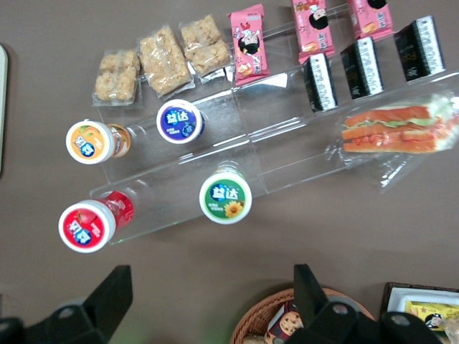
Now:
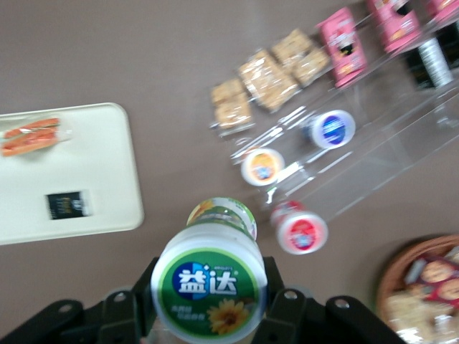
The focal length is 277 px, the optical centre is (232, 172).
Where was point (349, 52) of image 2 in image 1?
[249, 52]
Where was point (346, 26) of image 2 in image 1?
[252, 22]
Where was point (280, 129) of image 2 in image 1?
hidden
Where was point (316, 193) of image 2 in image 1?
[196, 202]
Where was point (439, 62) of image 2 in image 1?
[325, 81]
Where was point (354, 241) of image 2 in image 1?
[227, 266]
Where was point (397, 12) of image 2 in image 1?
[312, 23]
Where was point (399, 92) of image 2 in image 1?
[311, 115]
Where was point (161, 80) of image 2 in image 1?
[56, 32]
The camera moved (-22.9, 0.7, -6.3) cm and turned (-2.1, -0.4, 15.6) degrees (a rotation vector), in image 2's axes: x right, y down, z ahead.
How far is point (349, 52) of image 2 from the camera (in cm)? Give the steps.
In image 1: (249, 52)
Lens distortion: small
With the camera's turn undone = (249, 52) rotated by (2.1, 0.4, -15.6) degrees = (216, 39)
Shift in x = 216 - 349 = -133 px
Pixels from centre = 216 - 232 = -16 px
Depth = (focal length * move right - pixels from centre * move ahead) / shift = (277 * (-22.9) - (-16) * (-6.3)) / (-133) = (-6343.3 - 100.8) / (-133) = -6444.1 / (-133) = 48.5 cm
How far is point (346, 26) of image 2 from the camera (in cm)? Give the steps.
In image 1: (252, 22)
Lens distortion: small
With the camera's turn undone = (252, 22) rotated by (2.1, 0.4, -15.6) degrees = (211, 9)
Shift in x = 211 - 346 = -135 px
Pixels from centre = 211 - 232 = -21 px
Depth = (focal length * move right - pixels from centre * move ahead) / shift = (277 * (-22.9) - (-21) * (-6.3)) / (-135) = (-6343.3 - 132.3) / (-135) = -6475.6 / (-135) = 48.0 cm
